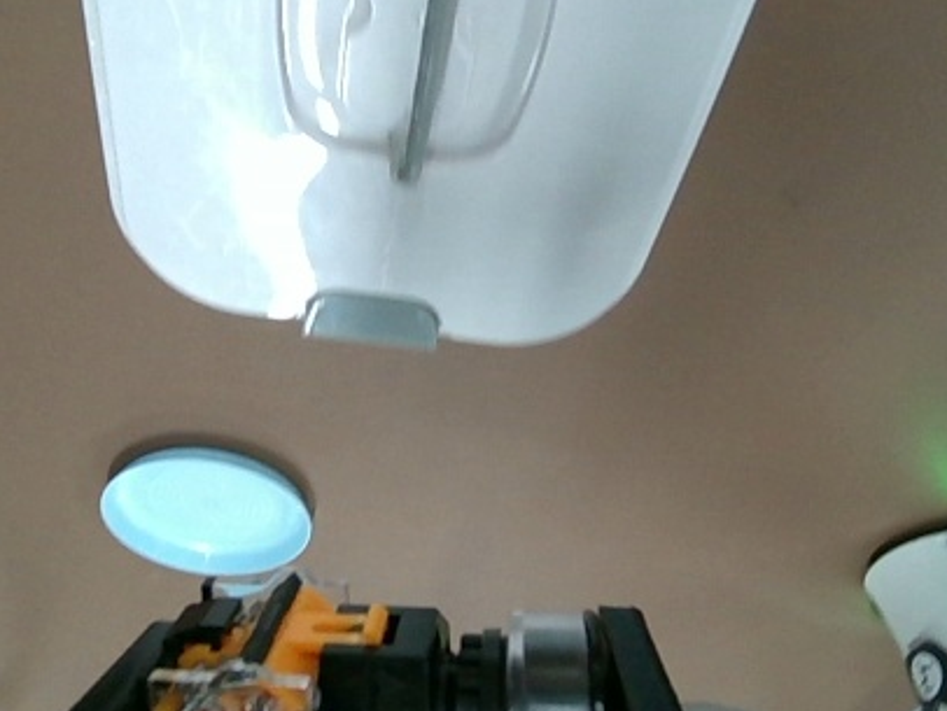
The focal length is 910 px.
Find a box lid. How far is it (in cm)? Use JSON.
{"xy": [190, 33], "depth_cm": 33.0}
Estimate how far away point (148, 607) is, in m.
0.96
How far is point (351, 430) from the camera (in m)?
0.74
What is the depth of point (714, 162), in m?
0.55
